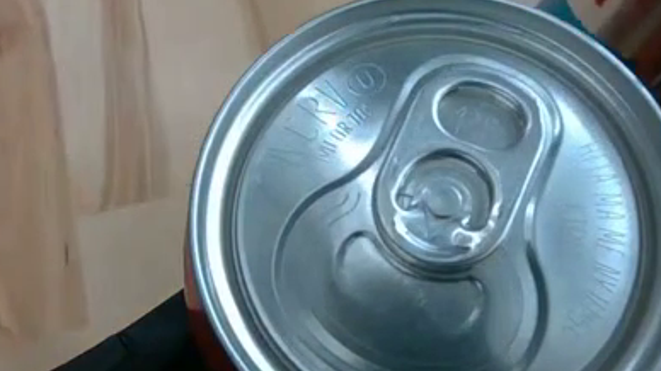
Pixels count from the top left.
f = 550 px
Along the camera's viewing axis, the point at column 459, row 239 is 6.6 cm out.
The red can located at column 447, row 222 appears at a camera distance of 6.7 cm.
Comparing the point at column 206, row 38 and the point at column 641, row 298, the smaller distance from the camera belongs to the point at column 641, row 298.
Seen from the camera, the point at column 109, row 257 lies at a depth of 23.8 cm.
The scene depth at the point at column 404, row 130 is 7.3 cm.
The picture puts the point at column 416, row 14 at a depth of 8.1 cm.
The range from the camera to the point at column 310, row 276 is 6.8 cm.
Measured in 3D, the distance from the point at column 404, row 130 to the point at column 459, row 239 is 1.6 cm.
